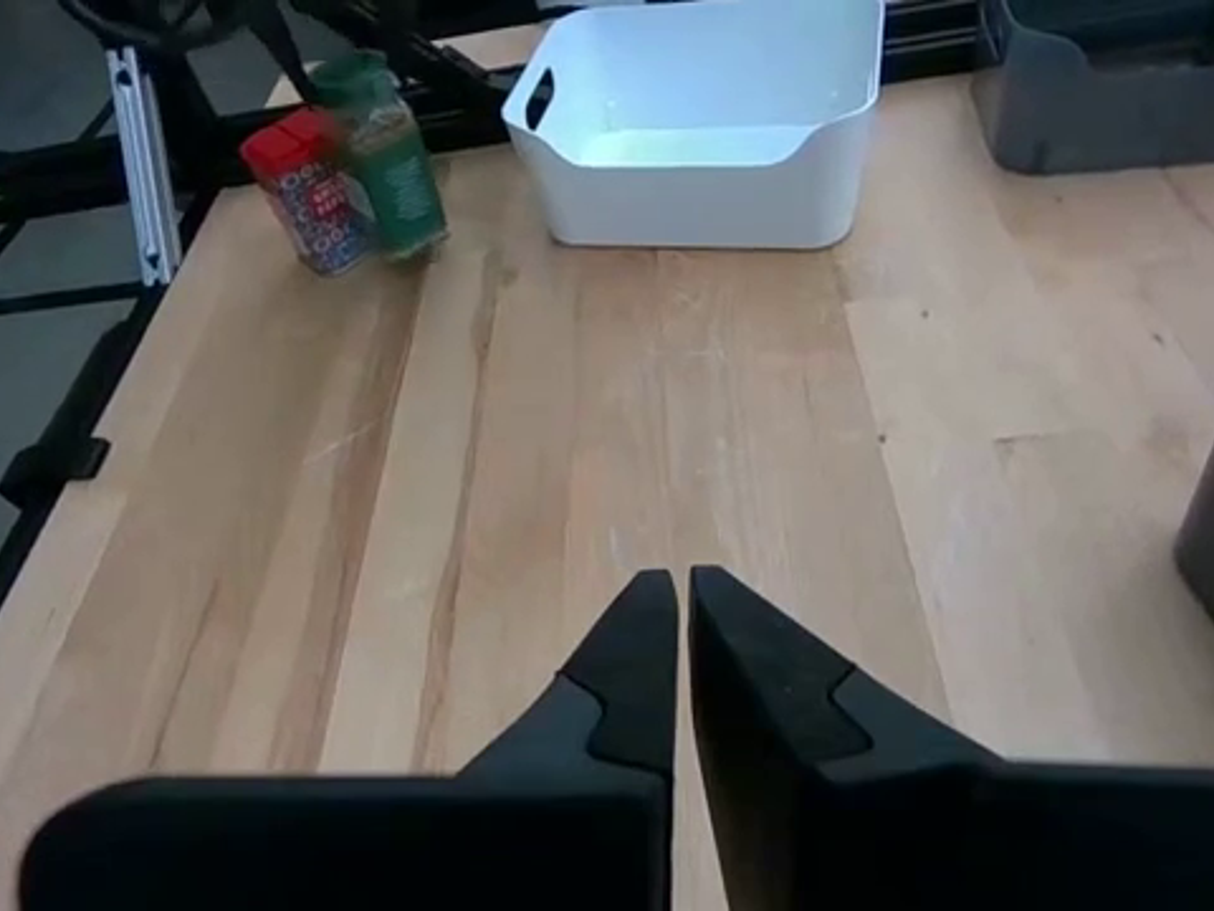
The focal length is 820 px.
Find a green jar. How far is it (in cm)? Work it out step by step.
Location: (385, 160)
Edge pixels: (348, 57), (418, 252)
Size in pixels = √((418 - 348)² + (252 - 57)²) = 207 px
Physical size ≈ 11.1 cm
Distance from the camera = focal length × physical size / size in pixels = 820 × 11.1 / 207 = 44.0 cm
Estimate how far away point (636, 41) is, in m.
0.519
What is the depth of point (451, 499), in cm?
38.5
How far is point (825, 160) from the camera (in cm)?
40.9
